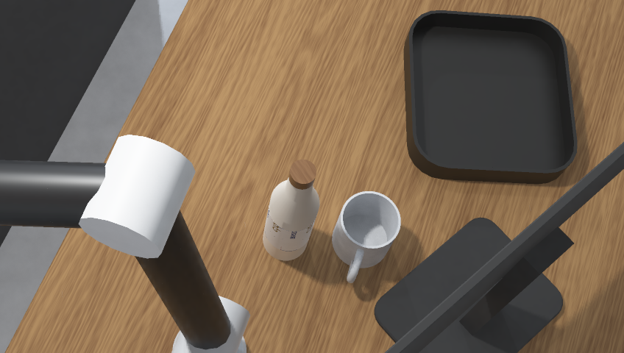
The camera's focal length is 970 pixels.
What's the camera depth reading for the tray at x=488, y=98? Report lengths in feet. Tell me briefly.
Around 4.6 feet.
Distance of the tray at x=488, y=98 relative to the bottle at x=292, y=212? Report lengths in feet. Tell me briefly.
approx 1.4 feet
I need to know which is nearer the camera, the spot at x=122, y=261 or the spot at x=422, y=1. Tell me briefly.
The spot at x=122, y=261 is closer.
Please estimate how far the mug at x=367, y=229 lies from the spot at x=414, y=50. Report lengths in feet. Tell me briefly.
Straight line: 1.0 feet.
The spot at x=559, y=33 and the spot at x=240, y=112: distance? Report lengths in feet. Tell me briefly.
They're about 1.6 feet apart.
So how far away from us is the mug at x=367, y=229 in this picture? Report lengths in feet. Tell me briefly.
About 4.3 feet from the camera.
